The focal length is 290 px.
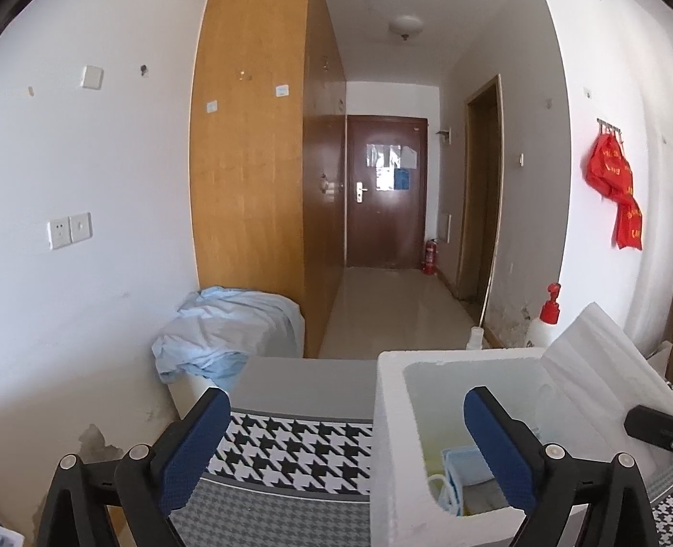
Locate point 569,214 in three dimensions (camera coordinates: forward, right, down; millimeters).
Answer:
(1057, 1100, -320)

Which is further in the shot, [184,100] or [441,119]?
[441,119]

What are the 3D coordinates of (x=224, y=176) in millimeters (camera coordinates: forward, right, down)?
(1285, -531, -473)

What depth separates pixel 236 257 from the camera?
139.5cm

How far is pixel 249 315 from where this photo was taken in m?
1.213

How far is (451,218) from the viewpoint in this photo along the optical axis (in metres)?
2.999

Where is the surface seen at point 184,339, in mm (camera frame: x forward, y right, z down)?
(1043, -612, 248)

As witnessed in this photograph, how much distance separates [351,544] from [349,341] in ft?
6.196

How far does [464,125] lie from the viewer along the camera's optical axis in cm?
243.8

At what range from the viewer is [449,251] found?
3118mm

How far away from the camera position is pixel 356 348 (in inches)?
77.28

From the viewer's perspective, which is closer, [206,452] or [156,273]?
[206,452]

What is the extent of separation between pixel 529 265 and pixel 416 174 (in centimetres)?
242.4

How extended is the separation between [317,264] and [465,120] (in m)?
2.034

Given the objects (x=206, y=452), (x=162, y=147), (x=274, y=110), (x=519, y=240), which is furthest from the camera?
(x=519, y=240)

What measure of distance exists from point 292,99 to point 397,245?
2872 mm

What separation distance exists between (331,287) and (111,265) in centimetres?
183.8

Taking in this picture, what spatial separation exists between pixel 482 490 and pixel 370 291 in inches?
112.53

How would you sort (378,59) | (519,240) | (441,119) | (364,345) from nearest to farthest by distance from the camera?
(519,240) → (364,345) → (378,59) → (441,119)

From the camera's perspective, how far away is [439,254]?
138.78 inches

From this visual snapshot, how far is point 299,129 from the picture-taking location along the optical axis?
120.1cm

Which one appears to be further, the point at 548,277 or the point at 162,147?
the point at 548,277

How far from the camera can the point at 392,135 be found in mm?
3433
